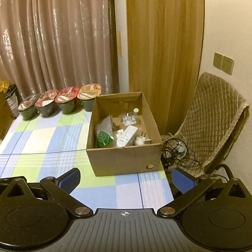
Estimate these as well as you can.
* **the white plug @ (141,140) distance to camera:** 18.0 inches.
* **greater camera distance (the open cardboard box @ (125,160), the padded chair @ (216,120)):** The padded chair.
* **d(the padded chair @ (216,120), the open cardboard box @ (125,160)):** 21.0 inches.
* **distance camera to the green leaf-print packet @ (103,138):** 17.0 inches.
